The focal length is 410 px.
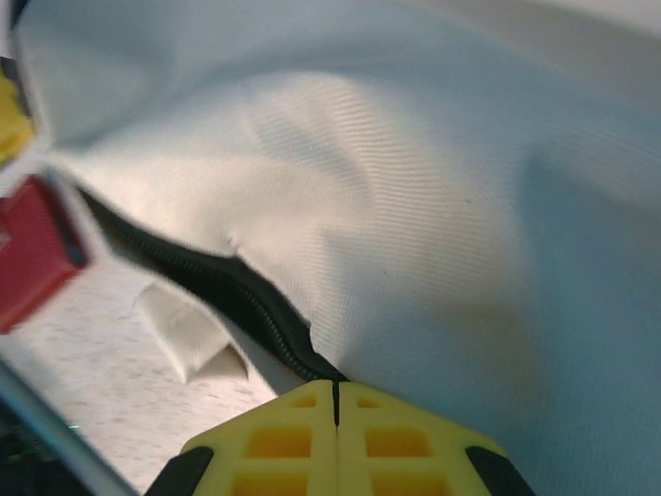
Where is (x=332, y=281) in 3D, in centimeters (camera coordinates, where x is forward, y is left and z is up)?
(10.3, 0.0, -0.7)

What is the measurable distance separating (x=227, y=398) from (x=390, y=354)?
169 mm

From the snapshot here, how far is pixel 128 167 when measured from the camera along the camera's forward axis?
0.374 ft

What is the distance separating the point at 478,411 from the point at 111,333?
10.04 inches

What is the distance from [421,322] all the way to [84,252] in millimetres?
259

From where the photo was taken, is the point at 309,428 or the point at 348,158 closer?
the point at 309,428

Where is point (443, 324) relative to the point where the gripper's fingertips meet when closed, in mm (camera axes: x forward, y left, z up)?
(5, -26, 17)

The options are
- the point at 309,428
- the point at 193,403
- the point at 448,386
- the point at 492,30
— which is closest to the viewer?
the point at 309,428

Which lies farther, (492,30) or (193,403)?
(193,403)

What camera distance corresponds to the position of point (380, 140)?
10.2 cm

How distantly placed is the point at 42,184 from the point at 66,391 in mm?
149

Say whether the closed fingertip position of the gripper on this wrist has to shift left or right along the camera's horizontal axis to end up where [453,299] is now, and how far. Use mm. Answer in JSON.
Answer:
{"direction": "right", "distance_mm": 28}

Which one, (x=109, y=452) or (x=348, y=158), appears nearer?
(x=348, y=158)

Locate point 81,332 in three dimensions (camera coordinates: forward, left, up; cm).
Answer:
(28.2, 17.6, -5.6)

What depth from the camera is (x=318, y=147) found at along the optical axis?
105 millimetres

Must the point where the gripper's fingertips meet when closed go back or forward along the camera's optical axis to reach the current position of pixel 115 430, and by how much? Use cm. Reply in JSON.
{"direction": "forward", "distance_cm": 18.3}

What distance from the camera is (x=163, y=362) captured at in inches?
9.99

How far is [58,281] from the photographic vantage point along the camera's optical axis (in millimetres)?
271

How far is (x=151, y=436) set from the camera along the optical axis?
10.33 inches

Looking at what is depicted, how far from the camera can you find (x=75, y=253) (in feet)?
0.881

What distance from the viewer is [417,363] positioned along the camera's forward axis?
0.316ft

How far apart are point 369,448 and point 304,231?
0.057m

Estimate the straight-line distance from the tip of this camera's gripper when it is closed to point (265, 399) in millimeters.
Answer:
145

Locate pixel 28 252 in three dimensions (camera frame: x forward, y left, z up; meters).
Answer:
(0.271, 0.206, 0.000)

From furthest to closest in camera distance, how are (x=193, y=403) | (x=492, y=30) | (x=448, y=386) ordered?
1. (x=193, y=403)
2. (x=492, y=30)
3. (x=448, y=386)

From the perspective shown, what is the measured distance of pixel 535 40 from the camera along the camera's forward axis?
0.543 ft
